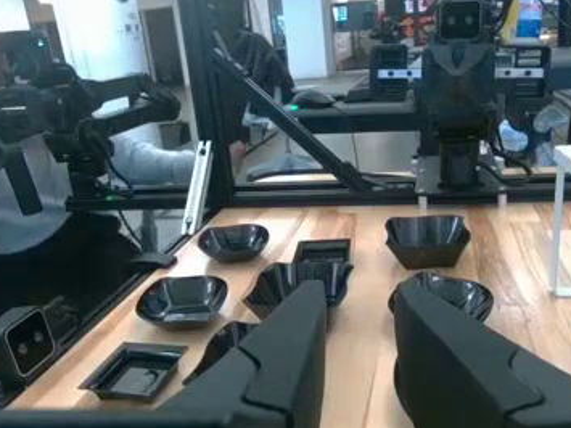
sensor-to-spot at pixel (327, 189) distance - 32.3 inches.
the spot at pixel (129, 24) depth value - 163.9 inches.
range to the spot at pixel (483, 94) - 21.0 inches.
the spot at pixel (380, 185) vs the spot at pixel (94, 358) farther - The spot at pixel (380, 185).
the spot at pixel (66, 335) distance from viewpoint - 19.4 inches.
true distance the spot at pixel (380, 185) to the spot at pixel (483, 94) - 10.4 inches.
range to the spot at pixel (118, 195) - 35.7 inches.
